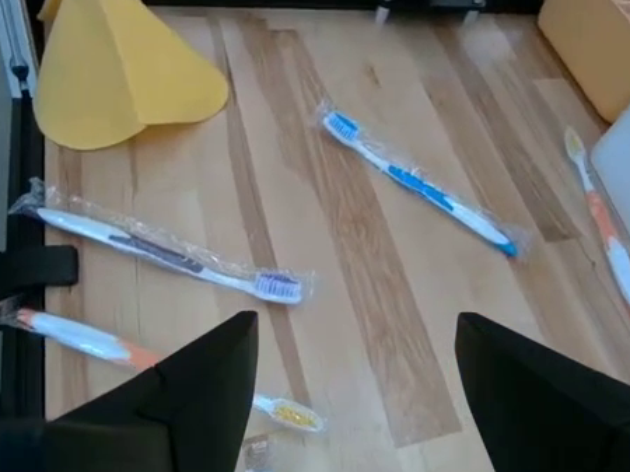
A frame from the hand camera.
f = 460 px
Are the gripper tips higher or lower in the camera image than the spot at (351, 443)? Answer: higher
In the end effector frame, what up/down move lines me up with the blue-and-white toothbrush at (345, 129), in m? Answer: up by 0.020
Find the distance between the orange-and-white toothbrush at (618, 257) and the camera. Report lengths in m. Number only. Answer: 0.367
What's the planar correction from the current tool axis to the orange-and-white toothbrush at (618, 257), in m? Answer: right by 0.235 and down by 0.076
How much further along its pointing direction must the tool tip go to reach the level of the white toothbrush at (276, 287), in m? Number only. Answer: 0.167
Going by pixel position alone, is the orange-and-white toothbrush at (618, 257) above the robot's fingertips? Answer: yes
